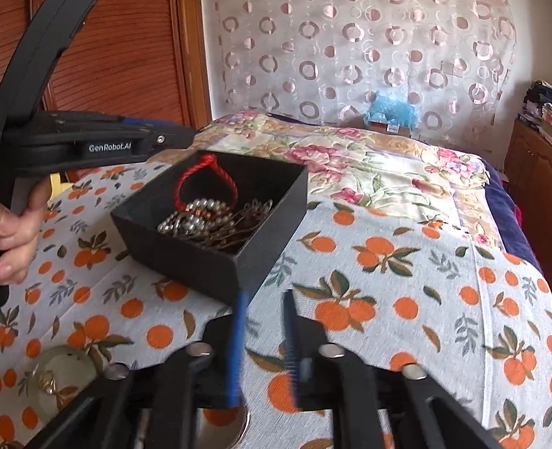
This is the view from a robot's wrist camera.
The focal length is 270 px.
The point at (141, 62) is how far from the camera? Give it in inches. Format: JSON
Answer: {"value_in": 35.3}
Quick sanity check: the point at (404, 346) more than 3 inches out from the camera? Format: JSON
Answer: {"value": true}
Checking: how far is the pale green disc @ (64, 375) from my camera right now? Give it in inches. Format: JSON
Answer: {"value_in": 5.2}
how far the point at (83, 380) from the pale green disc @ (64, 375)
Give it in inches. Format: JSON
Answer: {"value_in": 0.8}
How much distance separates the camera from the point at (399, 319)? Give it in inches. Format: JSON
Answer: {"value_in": 6.9}
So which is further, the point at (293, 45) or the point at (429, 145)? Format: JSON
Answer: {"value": "point at (293, 45)"}
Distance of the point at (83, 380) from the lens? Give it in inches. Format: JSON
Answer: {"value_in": 5.2}
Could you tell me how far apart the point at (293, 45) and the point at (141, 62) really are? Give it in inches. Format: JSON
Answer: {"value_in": 48.3}
